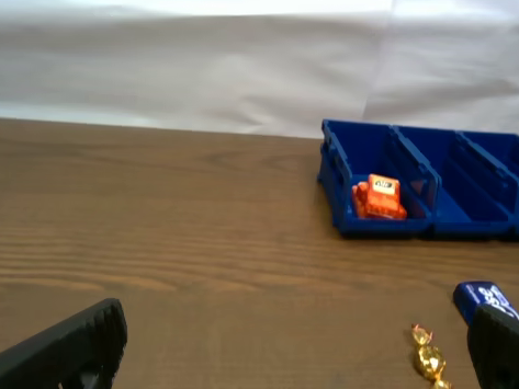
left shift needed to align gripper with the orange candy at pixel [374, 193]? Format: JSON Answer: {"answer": false}
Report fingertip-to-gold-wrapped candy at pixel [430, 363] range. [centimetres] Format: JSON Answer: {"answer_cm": 22.3}
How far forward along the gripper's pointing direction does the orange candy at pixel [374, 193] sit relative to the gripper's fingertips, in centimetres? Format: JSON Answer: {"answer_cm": 29.1}
